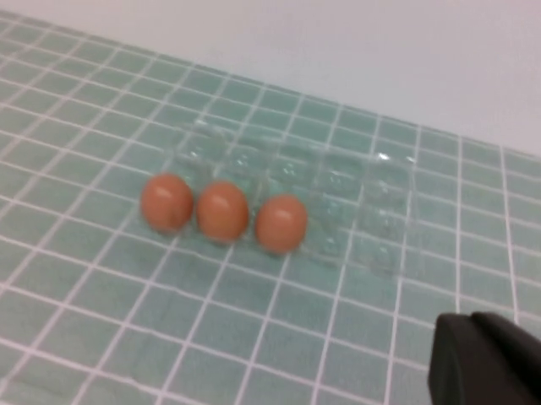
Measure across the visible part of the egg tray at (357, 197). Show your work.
Actual size ≈ 24.9 cm
Opposite edges: (158, 167), (416, 221)
Size in pixels = √((416 − 158)² + (221 − 167)²) = 264 px
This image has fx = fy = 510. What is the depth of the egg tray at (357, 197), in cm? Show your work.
Depth = focal length × actual size ÷ size in pixels = 510 × 24.9 ÷ 264 = 48.1 cm
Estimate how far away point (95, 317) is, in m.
0.368
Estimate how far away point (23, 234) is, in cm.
41.3
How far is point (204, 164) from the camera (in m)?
0.503
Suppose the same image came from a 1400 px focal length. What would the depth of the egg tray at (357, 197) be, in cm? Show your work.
Depth = focal length × actual size ÷ size in pixels = 1400 × 24.9 ÷ 264 = 132.0 cm
